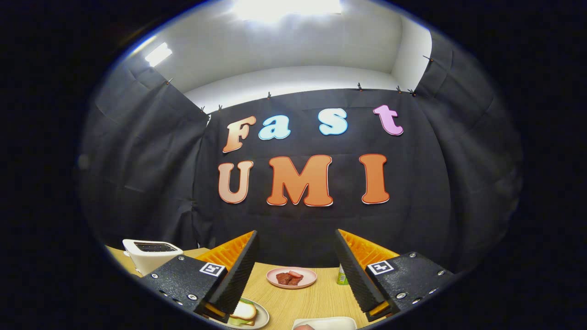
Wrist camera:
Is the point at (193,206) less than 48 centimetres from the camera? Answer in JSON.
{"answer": false}

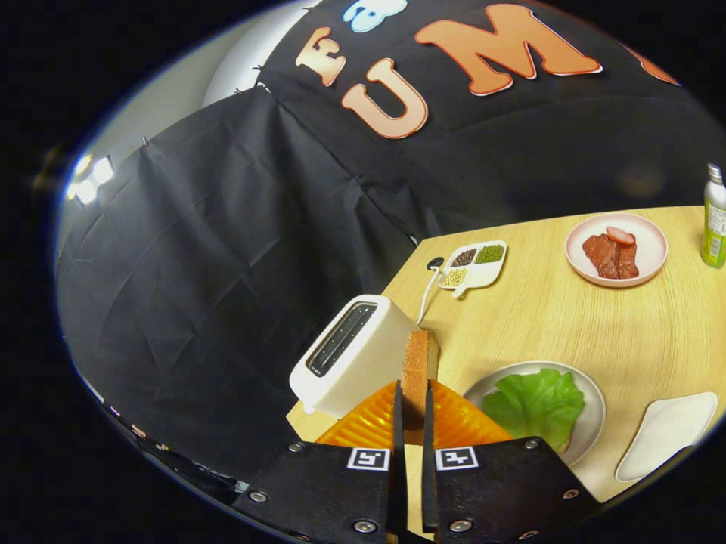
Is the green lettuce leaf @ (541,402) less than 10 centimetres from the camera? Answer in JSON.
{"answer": false}

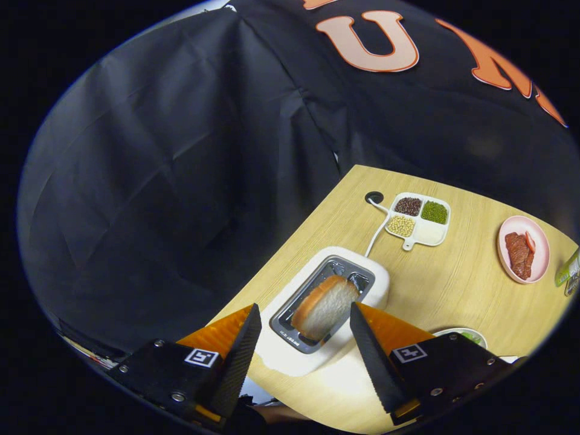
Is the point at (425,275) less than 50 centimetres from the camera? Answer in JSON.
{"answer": true}

